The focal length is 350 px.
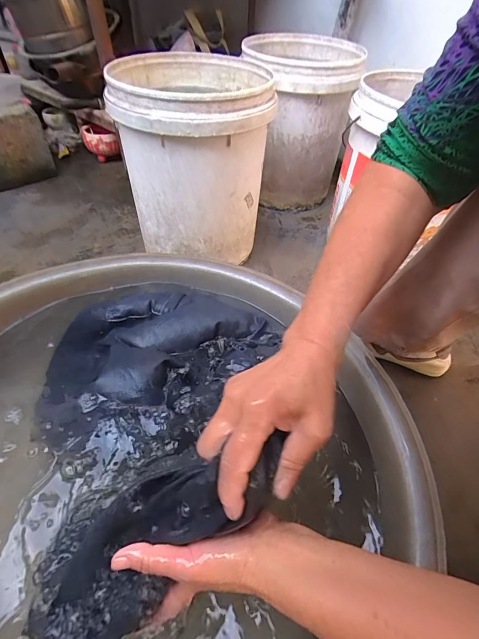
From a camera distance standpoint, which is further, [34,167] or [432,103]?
[34,167]

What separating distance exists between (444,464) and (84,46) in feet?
4.227

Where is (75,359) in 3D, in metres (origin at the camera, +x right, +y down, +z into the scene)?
(-0.221, 0.053, 0.464)

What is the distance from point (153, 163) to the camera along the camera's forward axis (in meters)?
0.599

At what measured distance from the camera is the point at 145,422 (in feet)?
1.275

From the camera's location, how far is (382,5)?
84.6 cm

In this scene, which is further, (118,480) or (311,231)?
(311,231)

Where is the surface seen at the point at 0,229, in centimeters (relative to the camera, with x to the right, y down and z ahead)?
(-59.5, -22.4, 86.0)

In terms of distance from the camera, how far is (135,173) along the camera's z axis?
2.150 ft

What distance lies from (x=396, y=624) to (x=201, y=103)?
605mm

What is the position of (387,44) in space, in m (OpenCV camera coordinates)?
(0.384, -0.715, 0.899)

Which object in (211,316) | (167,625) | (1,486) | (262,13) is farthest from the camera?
(262,13)

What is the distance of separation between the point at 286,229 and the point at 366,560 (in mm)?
816

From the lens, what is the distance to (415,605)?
208 mm

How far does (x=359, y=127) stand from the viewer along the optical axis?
66.4 cm

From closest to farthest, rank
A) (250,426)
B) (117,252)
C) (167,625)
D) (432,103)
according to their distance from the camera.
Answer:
(250,426)
(432,103)
(167,625)
(117,252)

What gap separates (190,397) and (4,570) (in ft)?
0.725

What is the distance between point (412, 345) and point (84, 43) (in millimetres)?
1136

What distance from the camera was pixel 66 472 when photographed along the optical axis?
35.1 cm

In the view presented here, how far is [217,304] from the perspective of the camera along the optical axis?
0.525 metres

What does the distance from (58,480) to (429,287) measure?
47.2 centimetres

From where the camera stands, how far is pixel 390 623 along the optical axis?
20.1cm

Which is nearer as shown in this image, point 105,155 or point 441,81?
point 441,81
